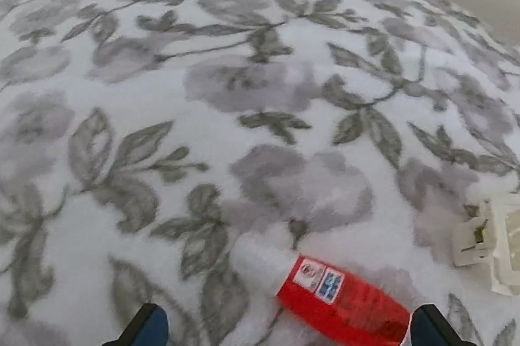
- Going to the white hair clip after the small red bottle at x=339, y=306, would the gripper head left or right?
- right
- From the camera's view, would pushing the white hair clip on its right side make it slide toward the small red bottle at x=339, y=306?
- yes
